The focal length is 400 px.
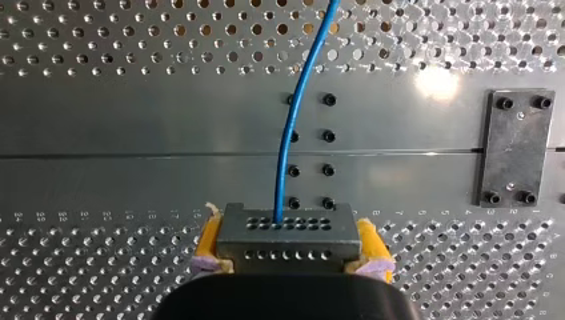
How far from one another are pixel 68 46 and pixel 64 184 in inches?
4.62

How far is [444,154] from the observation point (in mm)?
340

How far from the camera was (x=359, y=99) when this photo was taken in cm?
32.8

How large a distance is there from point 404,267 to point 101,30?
12.90 inches

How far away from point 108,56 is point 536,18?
33.6cm

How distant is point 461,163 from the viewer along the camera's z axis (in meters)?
0.342

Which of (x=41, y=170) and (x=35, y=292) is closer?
(x=41, y=170)

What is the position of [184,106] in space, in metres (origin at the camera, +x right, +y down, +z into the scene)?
(-0.082, -0.054, 0.331)

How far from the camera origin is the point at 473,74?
32.1 centimetres

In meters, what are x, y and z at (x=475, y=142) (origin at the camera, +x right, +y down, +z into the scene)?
(0.159, -0.024, 0.336)

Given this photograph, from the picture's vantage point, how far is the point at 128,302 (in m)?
0.384

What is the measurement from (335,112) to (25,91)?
0.833 feet

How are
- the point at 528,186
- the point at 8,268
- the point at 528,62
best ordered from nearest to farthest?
the point at 528,62
the point at 528,186
the point at 8,268

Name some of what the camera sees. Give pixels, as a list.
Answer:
- grey connector [287, 231]

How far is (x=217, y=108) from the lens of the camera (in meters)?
0.331

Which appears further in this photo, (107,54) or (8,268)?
(8,268)

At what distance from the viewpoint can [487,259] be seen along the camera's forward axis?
368 millimetres

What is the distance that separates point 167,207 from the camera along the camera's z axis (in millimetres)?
356
